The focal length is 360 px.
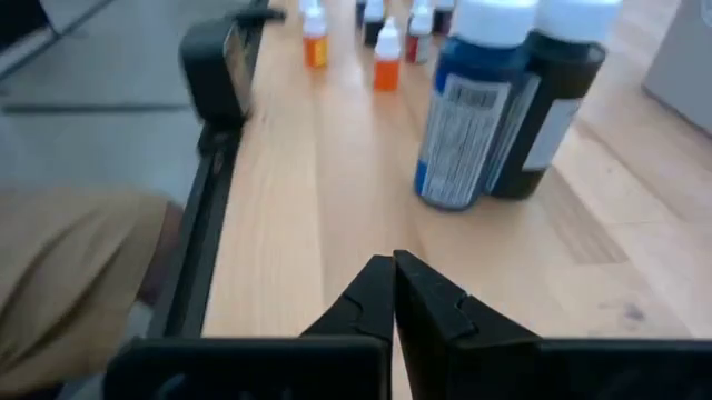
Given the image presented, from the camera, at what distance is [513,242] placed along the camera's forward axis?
0.172 m

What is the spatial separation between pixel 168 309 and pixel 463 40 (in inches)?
6.13

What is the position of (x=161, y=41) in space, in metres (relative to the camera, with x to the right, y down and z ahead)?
(-1.304, -1.065, 2.377)

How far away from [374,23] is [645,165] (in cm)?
23.2

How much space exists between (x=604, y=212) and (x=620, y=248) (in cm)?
2.4

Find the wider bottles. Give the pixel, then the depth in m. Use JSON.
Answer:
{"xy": [472, 100], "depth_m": 0.148}

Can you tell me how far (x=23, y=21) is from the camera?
7.494 feet

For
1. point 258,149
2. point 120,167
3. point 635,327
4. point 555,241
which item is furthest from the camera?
point 120,167

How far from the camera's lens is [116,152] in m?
1.537

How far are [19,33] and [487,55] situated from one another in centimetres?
318.6

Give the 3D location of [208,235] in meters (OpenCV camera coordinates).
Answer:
(-0.069, 0.015, 0.167)

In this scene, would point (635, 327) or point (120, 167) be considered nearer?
point (635, 327)

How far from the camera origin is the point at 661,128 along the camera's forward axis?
0.254m

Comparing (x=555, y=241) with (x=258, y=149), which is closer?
(x=555, y=241)

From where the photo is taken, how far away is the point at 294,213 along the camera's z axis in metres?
0.178

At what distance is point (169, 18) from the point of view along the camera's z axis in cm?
269.4

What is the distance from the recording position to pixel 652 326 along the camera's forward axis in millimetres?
143

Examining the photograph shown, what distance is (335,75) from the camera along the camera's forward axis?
11.43 inches
